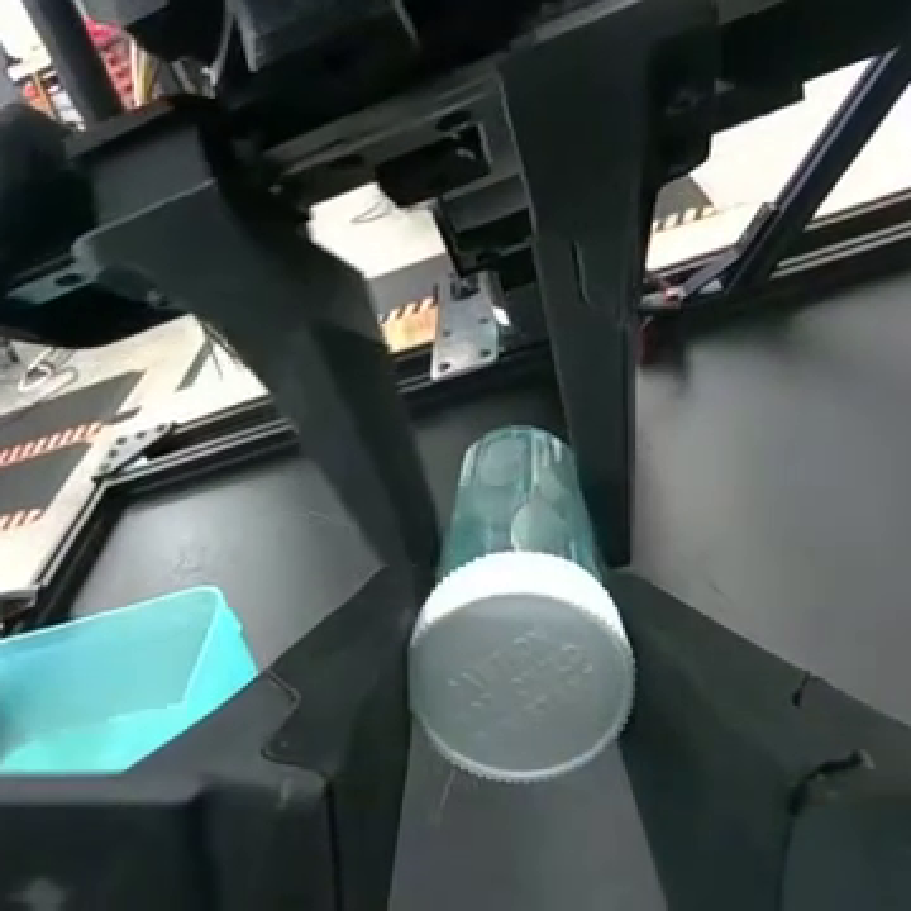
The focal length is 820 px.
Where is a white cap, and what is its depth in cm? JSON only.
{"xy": [517, 649], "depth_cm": 9.0}
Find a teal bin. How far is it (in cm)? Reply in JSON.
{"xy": [61, 699], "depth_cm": 43.3}
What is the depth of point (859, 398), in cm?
43.3
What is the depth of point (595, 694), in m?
0.09
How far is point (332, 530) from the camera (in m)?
0.51
